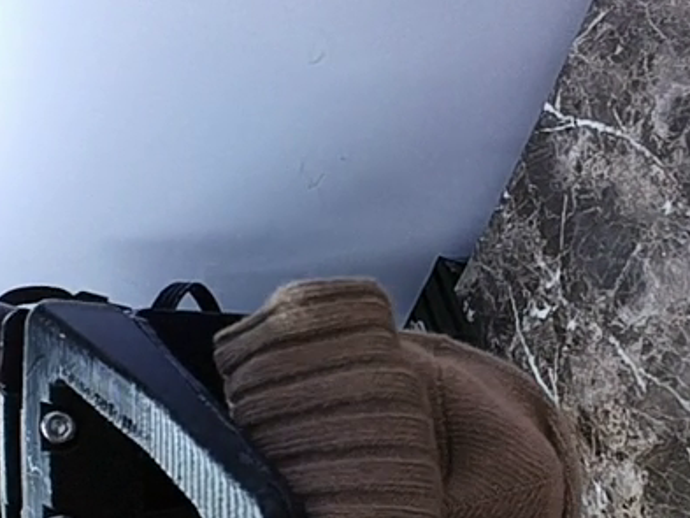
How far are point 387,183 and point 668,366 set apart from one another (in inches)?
12.83

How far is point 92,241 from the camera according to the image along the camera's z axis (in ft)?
1.83

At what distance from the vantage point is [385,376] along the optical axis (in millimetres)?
88

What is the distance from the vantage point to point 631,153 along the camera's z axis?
355 mm

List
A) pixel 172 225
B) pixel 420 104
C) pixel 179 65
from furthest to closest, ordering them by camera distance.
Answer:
pixel 172 225
pixel 420 104
pixel 179 65

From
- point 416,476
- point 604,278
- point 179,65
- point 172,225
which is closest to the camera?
point 416,476

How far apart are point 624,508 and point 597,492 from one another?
0.080ft

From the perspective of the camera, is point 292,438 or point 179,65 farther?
point 179,65

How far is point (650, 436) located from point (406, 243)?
0.35 metres

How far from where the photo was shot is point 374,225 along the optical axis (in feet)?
1.91

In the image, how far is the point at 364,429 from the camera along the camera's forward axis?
0.275ft

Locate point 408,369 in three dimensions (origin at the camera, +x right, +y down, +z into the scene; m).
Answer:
(0.010, 0.017, 0.089)

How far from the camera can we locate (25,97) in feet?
1.54

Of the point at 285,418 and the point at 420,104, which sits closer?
the point at 285,418

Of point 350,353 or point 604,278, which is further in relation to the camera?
point 604,278

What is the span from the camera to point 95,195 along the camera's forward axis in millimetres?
533

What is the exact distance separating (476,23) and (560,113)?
0.11m

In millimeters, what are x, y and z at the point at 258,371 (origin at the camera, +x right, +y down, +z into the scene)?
(-14, 18, 93)

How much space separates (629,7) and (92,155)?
464 millimetres

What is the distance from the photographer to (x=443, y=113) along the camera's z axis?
521mm

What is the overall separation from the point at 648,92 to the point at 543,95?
0.17 m

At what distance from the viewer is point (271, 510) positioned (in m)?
0.07

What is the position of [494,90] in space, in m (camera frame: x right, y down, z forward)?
(0.132, -0.150, 0.510)
